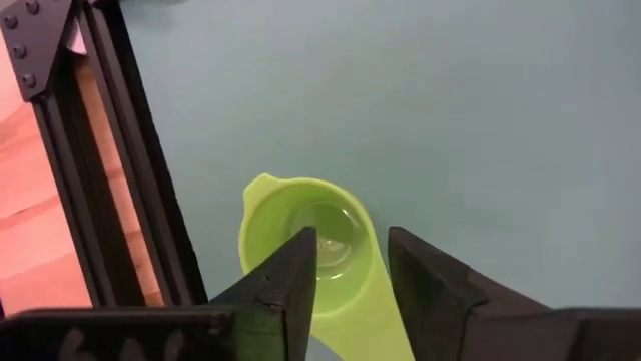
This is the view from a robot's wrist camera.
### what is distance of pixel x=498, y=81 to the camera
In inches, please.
I'd say 6.0 inches.

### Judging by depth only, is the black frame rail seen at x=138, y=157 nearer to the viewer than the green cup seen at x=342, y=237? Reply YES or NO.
NO

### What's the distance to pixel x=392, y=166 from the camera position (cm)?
It's roughly 16.7 centimetres from the lens.

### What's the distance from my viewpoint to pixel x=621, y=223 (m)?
0.142 metres or so.

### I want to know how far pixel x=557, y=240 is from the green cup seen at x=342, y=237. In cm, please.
~10.1 centimetres

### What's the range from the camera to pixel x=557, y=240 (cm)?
Maybe 14.9 centimetres.

